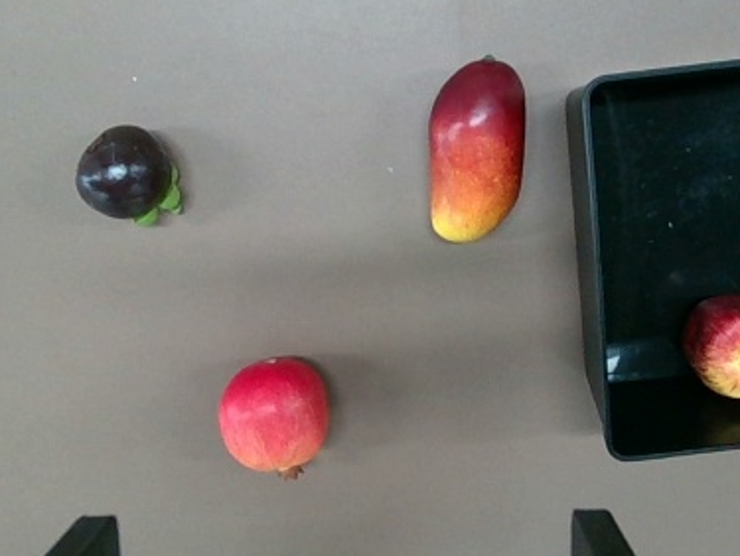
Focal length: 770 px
Question: At what distance from the camera does point (352, 71) appear?
Answer: Roughly 20.6 in

Question: If I'm looking through this camera, how far away is point (474, 271)?
Answer: Roughly 21.9 in

Question: I want to know how far point (342, 160) is from the camera.
Answer: Roughly 21.2 in

Question: Point (474, 271) from point (342, 160), distance?
Answer: Roughly 4.9 in

Question: What is the depth value of point (182, 300)?
Answer: Roughly 22.5 in

Question: How far does the camera sit from point (202, 434)?
Answer: Roughly 23.5 in

